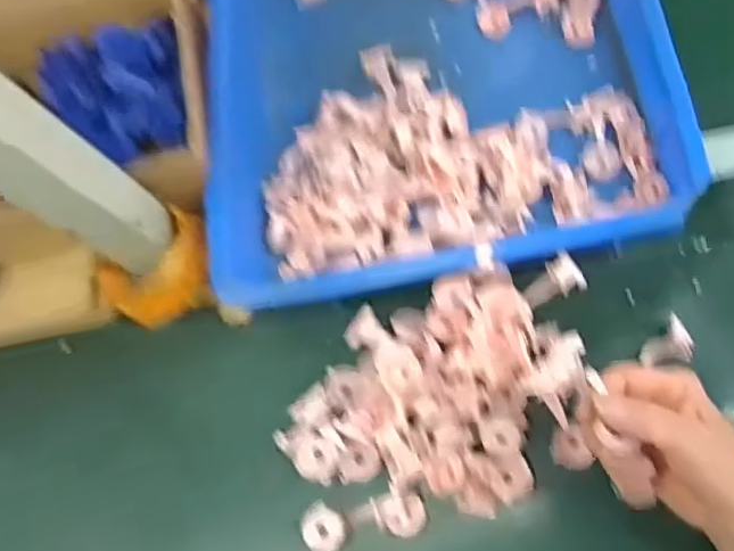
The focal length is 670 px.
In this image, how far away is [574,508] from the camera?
0.474 m

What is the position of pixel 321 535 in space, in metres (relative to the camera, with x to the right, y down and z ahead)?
(-0.025, 0.183, 0.504)

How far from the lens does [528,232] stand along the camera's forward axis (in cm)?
51.5

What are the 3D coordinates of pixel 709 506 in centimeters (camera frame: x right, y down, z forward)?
(20.5, 13.8, 37.1)

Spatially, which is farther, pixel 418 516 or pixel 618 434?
pixel 418 516

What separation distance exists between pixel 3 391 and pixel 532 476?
42.6cm

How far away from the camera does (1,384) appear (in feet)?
2.043

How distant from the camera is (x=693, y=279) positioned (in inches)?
19.29

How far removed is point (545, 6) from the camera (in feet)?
1.946

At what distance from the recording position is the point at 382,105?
58.1cm

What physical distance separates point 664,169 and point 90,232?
419 millimetres

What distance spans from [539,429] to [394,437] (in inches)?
4.31

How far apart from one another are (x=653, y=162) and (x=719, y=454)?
0.824 ft

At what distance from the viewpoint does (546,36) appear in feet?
1.956

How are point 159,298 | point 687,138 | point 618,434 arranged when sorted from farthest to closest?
point 159,298
point 687,138
point 618,434

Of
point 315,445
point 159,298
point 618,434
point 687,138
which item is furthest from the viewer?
point 159,298

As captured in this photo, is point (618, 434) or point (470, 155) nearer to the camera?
point (618, 434)

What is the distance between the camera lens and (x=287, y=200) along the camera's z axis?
0.585m

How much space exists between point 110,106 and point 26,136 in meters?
0.190

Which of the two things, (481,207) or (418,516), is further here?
(481,207)

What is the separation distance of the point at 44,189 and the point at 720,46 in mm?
549

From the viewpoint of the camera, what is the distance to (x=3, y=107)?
0.419 m

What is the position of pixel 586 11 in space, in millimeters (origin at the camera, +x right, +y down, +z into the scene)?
(202, -243, 577)
